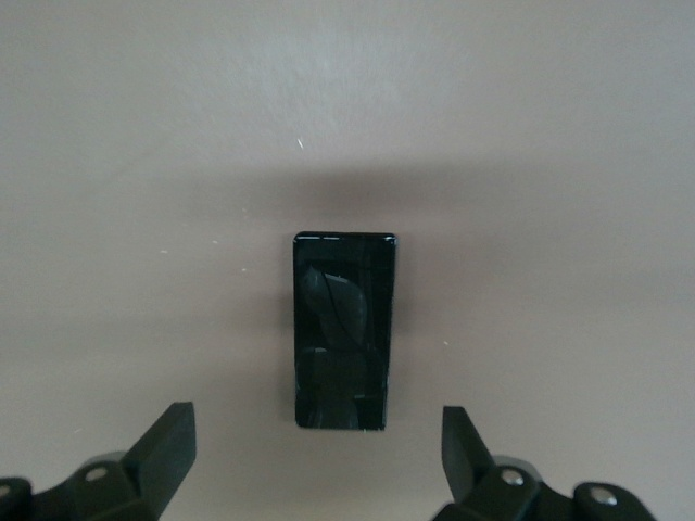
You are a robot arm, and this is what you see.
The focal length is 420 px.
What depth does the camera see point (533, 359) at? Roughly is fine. 0.33 meters or so.
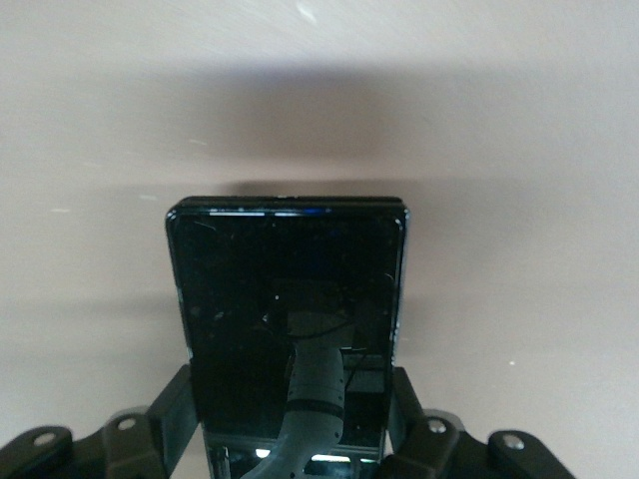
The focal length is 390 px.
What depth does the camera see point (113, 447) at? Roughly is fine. 0.10 meters or so.
